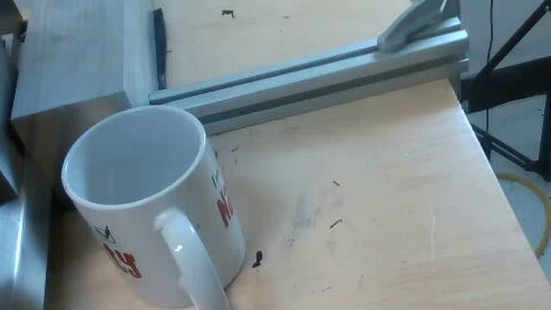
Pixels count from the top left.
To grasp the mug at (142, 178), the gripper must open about 79 millimetres.
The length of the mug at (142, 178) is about 134 millimetres.
